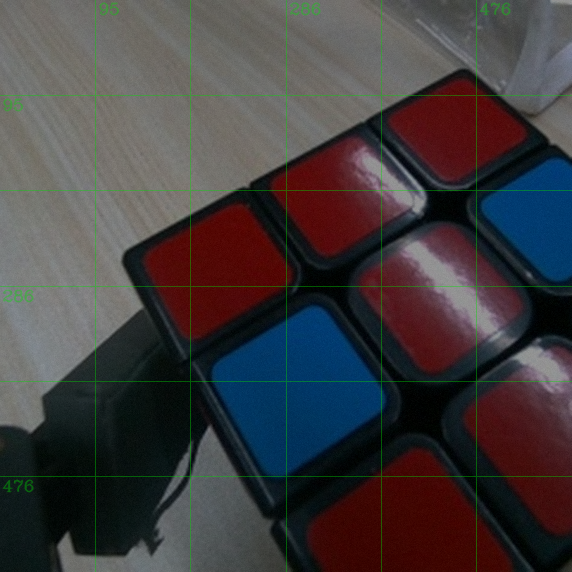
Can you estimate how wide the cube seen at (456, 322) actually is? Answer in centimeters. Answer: 1.8 cm
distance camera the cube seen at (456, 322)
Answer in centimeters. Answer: 6.2 cm
